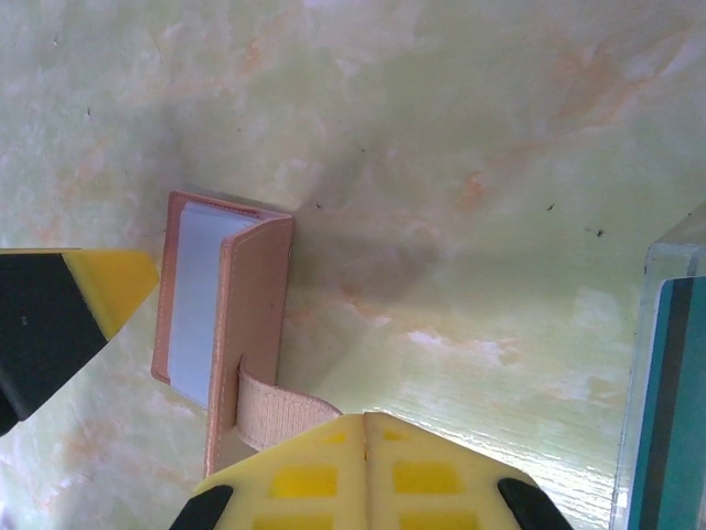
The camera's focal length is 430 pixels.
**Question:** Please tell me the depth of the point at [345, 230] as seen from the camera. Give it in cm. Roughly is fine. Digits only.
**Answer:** 18

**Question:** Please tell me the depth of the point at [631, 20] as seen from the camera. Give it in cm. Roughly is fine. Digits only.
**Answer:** 13

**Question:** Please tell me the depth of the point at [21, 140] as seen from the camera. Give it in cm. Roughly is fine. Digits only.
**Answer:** 31

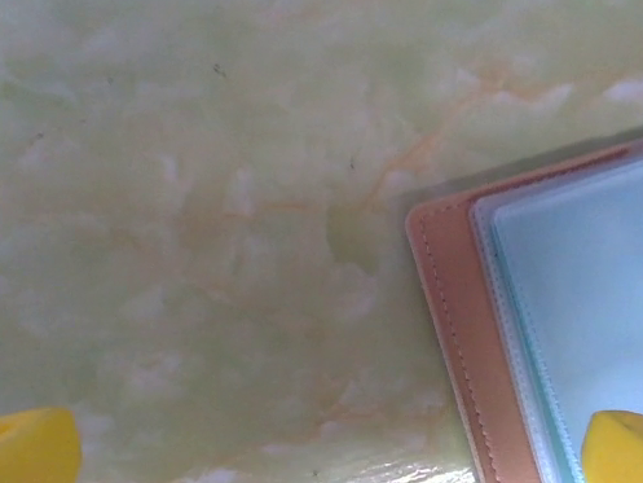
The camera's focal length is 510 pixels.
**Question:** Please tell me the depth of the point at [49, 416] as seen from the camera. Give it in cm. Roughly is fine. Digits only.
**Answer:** 9

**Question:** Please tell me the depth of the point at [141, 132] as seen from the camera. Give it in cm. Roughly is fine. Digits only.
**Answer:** 13

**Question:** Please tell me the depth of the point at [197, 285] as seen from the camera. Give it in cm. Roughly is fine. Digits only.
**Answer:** 13

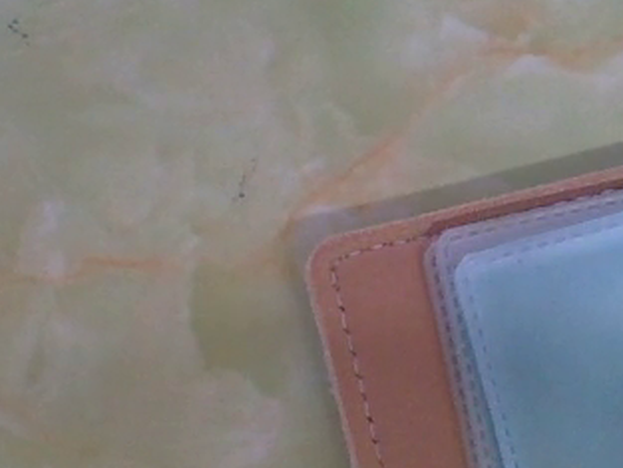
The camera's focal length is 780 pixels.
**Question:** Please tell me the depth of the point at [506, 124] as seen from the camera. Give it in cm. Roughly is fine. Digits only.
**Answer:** 11

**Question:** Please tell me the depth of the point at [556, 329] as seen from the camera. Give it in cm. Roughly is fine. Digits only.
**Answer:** 11

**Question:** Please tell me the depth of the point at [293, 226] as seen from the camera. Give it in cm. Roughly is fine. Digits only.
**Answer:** 11

